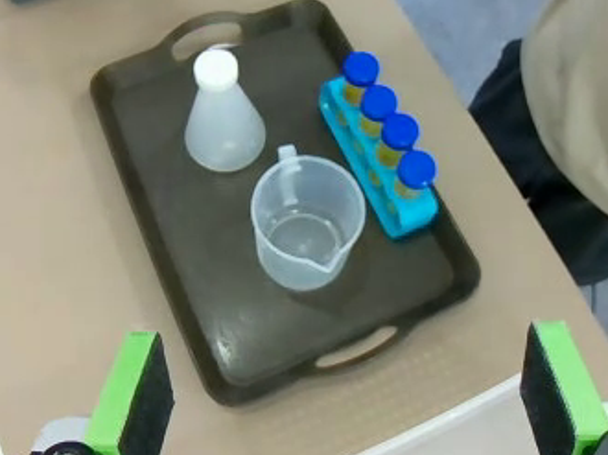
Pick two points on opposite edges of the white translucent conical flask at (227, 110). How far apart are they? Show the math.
True span: about 6.3 cm
Endpoints: (192, 110), (257, 110)
Span in the image = 257 - 192 = 65 px
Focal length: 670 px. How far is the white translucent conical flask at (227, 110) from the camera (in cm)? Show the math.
Depth = focal length * true span / span in the image = 670 * 6.3 / 65 = 64.9 cm
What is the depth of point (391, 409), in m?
0.597
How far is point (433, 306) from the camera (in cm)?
63.4
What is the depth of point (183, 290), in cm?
62.6
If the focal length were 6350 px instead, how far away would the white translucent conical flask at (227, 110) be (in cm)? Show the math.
Depth = focal length * true span / span in the image = 6350 * 6.3 / 65 = 615.5 cm
